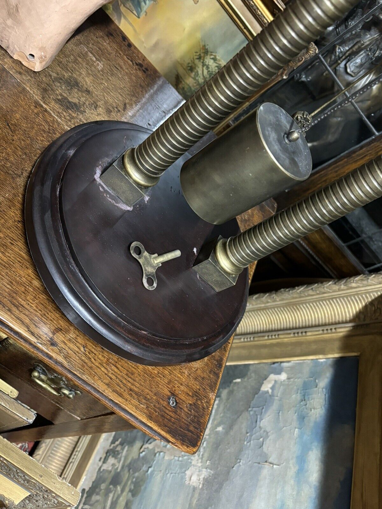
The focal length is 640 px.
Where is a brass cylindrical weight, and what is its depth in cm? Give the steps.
Location: (245, 165)
Edges: (188, 203), (297, 128)
Span in the image = √((297 - 188)² + (203 - 128)²) = 132 px
Physical span ≈ 10.2 cm
Distance = focal length · physical span / span in the image = 640 · 10.2 / 132 = 49.5 cm
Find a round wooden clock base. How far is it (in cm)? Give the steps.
Location: (106, 259)
Edges: (49, 145), (202, 357)
Span in the image = √((202 - 49)² + (357 - 145)²) = 261 px
Physical span ≈ 22.1 cm
Distance = focal length · physical span / span in the image = 640 · 22.1 / 261 = 54.2 cm
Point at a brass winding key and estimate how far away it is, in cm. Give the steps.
Location: (151, 262)
Edges: (140, 242), (156, 287)
Span in the image = √((156 - 140)² + (287 - 242)²) = 48 px
Physical span ≈ 4.1 cm
Distance = focal length · physical span / span in the image = 640 · 4.1 / 48 = 54.7 cm
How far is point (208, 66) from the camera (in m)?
0.782
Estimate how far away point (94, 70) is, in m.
0.671
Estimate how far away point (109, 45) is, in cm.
69.7
